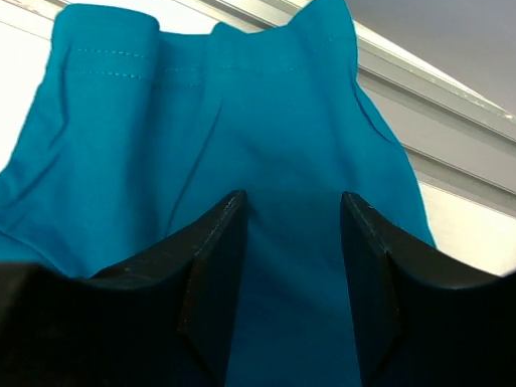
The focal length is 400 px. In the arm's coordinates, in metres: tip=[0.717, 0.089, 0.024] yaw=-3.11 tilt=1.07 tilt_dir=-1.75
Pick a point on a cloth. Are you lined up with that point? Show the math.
Cloth: pixel (149, 123)
Where the gripper would land if lowered vertically: (285, 200)
Error right in the image ≈ -0.053 m
Error up in the image ≈ 0.028 m
Image right, in the arm's axes = (cos(yaw), sin(yaw)) = (cos(-3.11), sin(-3.11)) = (-1.000, -0.032)
Image up, in the arm's axes = (-sin(yaw), cos(yaw)) = (0.032, -1.000)
Move = error right × image right + error up × image up = -0.053 × (-1.000, -0.032) + 0.028 × (0.032, -1.000) = (0.054, -0.026) m
New position = tip + move = (0.717, 0.089) + (0.054, -0.026) = (0.771, 0.063) m
Length of the move = √(0.054² + (-0.026)²) = 0.060 m
Lined up (within 0.02 m)? 0.060 ≥ 0.02, so no
